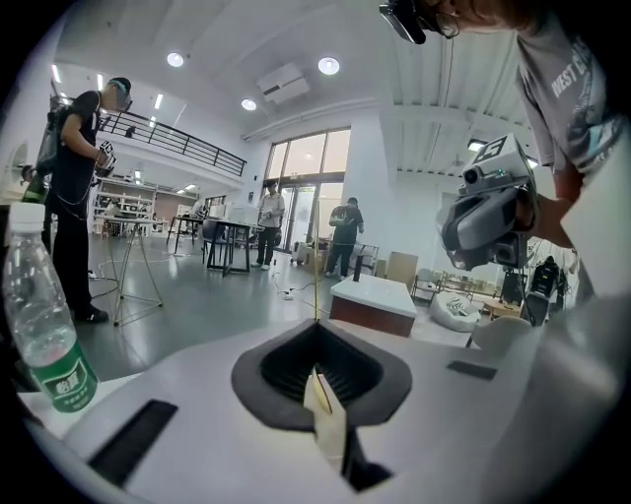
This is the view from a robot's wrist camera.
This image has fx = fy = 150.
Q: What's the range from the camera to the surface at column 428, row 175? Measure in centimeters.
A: 269.5
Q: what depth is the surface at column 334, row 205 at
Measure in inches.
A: 165.3
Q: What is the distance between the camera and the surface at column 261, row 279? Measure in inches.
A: 82.8
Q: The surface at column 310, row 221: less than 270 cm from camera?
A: no
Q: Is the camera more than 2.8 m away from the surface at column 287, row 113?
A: yes
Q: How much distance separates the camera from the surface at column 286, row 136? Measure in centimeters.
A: 489.4
